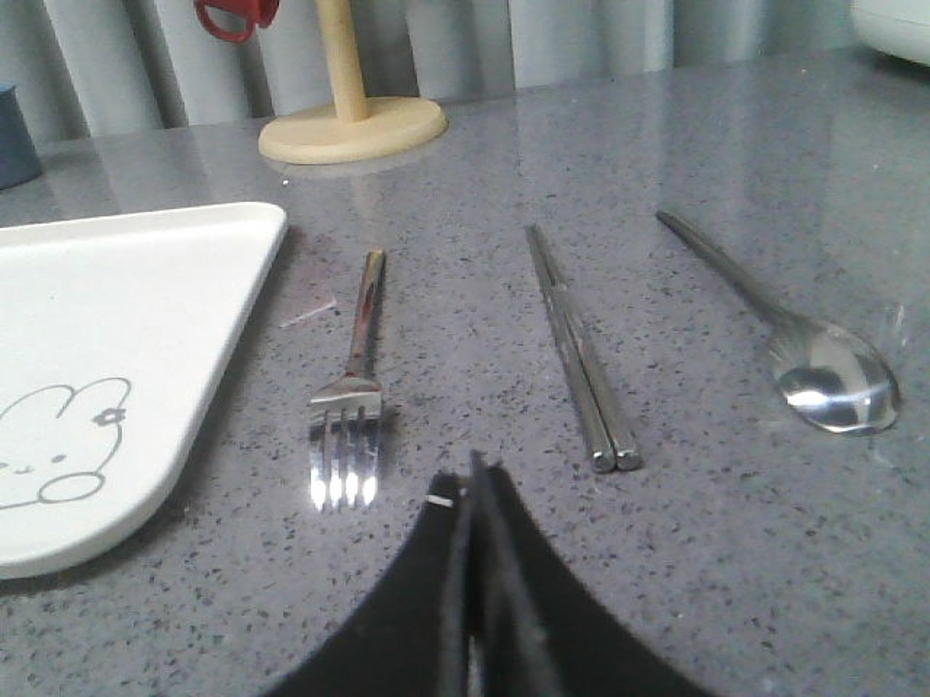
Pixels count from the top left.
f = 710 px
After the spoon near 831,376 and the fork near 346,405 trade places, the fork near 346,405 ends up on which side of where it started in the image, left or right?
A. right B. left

A.

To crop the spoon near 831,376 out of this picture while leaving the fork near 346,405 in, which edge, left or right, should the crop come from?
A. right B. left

A.

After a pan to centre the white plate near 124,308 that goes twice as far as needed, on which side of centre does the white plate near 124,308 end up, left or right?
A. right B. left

A.

